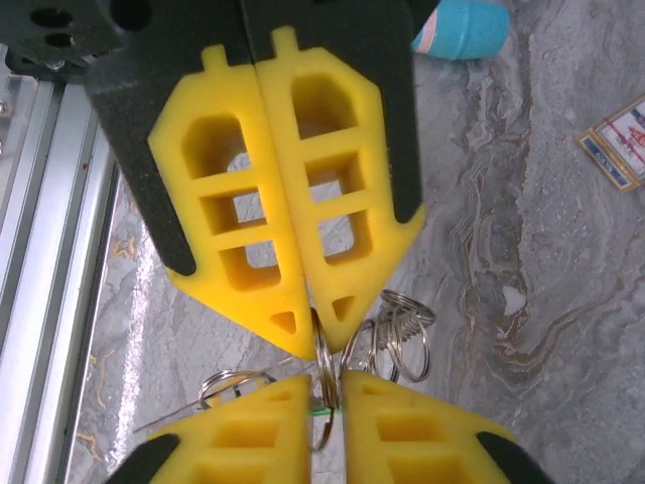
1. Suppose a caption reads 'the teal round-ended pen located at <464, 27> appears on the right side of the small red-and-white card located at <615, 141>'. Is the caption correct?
no
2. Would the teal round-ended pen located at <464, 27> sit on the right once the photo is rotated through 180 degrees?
no
